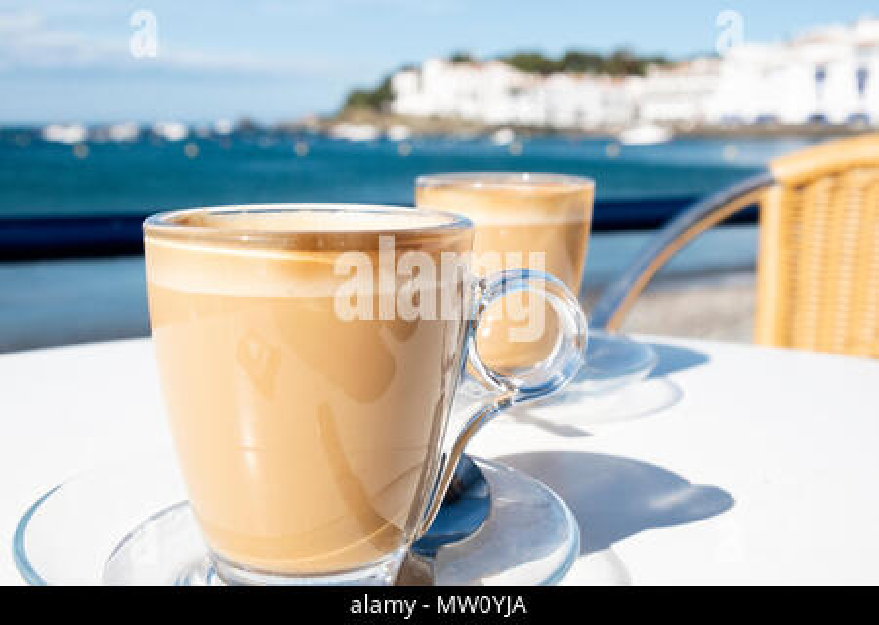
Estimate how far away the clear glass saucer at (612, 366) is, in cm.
78.6
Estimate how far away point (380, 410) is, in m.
0.378
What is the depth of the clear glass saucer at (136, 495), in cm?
42.9
